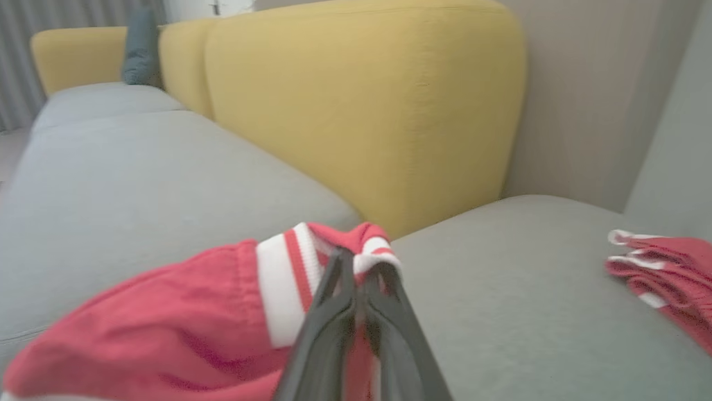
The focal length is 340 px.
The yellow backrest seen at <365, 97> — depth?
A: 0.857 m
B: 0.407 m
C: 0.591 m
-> C
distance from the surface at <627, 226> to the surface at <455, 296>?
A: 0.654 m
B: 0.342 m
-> B
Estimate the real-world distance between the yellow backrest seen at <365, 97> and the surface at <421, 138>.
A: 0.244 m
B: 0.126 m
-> B
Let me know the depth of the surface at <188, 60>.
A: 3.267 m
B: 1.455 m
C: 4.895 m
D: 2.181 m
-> B
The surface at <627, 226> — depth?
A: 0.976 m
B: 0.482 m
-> B
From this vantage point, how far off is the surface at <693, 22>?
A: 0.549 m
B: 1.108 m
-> A
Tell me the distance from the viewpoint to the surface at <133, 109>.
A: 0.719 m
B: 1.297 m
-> B
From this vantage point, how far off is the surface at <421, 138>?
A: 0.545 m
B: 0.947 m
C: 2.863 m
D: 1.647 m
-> A
